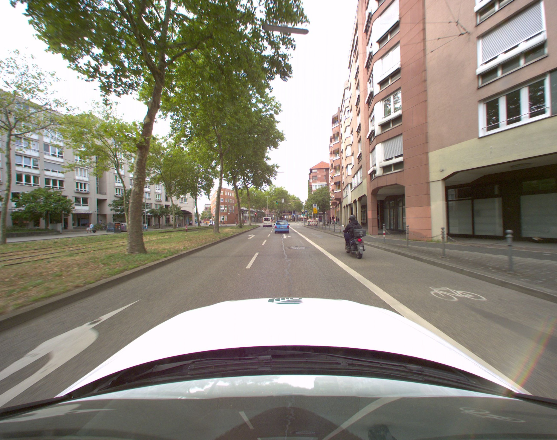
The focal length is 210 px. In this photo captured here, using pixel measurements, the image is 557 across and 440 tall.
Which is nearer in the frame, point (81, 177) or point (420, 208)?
point (420, 208)

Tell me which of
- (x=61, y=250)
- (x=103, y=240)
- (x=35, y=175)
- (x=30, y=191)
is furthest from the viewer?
(x=35, y=175)

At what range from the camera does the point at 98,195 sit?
138 ft

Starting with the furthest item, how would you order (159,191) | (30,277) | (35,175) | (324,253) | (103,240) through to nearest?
(159,191)
(35,175)
(103,240)
(324,253)
(30,277)

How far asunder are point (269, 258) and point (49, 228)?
4050cm

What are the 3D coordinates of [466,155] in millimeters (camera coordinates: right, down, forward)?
(8361, -2843, 9443)

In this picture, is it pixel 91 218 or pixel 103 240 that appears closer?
pixel 103 240

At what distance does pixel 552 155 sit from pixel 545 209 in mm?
3000

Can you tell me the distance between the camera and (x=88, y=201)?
4001 cm

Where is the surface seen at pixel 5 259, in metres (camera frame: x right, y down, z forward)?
(-10.84, 1.58, 8.15)

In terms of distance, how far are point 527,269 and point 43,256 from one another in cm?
1686

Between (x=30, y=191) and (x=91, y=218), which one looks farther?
(x=91, y=218)

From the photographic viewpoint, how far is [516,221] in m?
9.97

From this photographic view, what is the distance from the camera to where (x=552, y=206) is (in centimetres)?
902

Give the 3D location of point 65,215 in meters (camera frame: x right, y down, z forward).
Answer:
(-39.88, -0.63, 38.38)

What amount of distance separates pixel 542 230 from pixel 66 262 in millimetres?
18948

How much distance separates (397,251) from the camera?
889 centimetres

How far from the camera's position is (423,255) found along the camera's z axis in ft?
25.2

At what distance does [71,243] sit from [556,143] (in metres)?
25.7

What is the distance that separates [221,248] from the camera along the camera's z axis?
10.9 meters

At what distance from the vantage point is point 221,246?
11675mm

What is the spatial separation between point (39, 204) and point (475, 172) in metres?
45.3

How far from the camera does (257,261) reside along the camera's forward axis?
7.48 m
